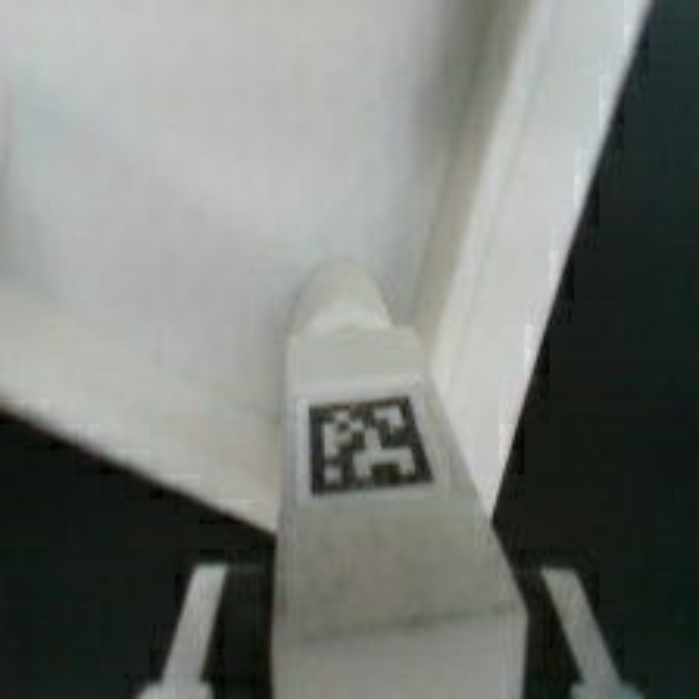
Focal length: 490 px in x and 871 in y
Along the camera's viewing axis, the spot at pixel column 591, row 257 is 6.4 in out.
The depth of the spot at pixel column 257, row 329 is 6.1 in.
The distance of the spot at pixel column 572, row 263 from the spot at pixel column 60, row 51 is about 6.2 in.
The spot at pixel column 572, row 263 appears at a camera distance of 6.4 in.
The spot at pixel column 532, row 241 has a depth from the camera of 5.1 in.
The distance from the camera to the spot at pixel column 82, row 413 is 4.9 in.
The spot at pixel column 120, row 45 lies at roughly 5.4 in from the camera.
